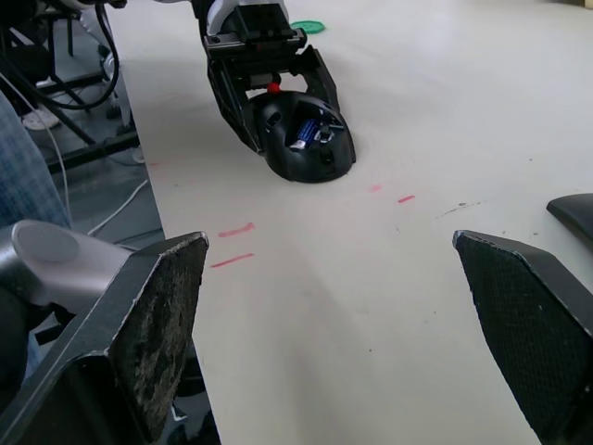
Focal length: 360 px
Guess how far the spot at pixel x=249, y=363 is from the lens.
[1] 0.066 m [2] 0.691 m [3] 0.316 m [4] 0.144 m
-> [4] 0.144 m
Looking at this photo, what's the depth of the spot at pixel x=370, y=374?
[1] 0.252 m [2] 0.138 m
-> [2] 0.138 m
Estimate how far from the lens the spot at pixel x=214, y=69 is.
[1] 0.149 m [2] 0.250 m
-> [2] 0.250 m
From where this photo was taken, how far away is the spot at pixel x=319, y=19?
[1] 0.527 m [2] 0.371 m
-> [1] 0.527 m
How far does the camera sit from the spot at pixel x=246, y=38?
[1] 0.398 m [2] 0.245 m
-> [2] 0.245 m
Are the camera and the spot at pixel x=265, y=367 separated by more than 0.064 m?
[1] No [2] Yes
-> [2] Yes
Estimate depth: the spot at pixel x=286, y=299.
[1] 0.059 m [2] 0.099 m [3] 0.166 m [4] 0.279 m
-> [3] 0.166 m
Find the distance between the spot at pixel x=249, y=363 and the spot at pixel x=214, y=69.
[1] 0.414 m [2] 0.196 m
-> [2] 0.196 m
